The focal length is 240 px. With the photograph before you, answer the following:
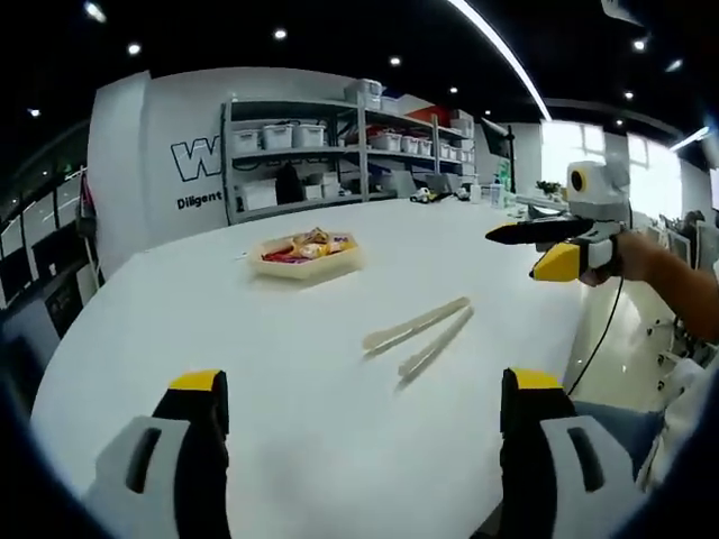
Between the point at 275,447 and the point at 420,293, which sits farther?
the point at 420,293

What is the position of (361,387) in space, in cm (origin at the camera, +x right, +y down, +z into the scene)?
(-0.2, 9.5, 17.0)

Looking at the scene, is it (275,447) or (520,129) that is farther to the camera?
(520,129)

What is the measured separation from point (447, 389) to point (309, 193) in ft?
8.764

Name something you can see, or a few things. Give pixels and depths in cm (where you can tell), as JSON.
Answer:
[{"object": "white round table", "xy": [226, 338], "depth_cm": 22.5}, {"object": "shallow cream container", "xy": [305, 255]}]

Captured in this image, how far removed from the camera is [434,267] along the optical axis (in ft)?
1.281

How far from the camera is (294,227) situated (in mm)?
774

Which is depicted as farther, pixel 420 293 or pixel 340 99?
pixel 340 99

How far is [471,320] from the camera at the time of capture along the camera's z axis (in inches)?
9.59

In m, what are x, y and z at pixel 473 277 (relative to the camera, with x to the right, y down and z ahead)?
(0.172, 0.016, 0.344)

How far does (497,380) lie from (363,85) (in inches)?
122.77

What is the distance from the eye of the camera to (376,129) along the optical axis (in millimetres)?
3114

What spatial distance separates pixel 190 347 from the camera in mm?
203

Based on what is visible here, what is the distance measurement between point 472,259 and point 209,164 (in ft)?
8.943

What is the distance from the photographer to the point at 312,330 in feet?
0.798

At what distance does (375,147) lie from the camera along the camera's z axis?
285.0 cm

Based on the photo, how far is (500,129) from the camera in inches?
66.13

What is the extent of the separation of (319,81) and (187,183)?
218.8cm
